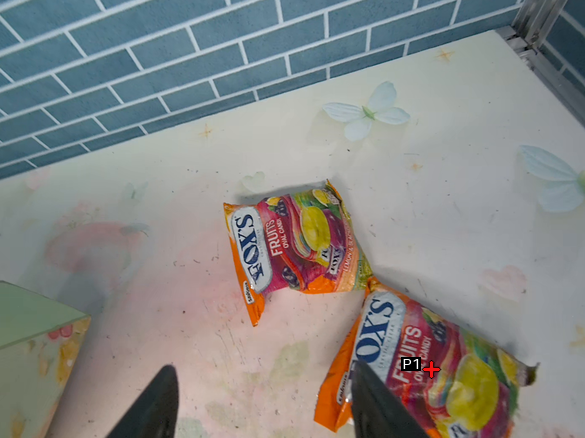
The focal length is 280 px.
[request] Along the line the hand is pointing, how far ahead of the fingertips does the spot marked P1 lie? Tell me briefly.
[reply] The gripper's remaining advance to be level with the spot marked P1 is 0.075 metres.
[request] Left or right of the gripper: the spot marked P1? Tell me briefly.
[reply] Compared with the jaws, the spot marked P1 is off to the right.
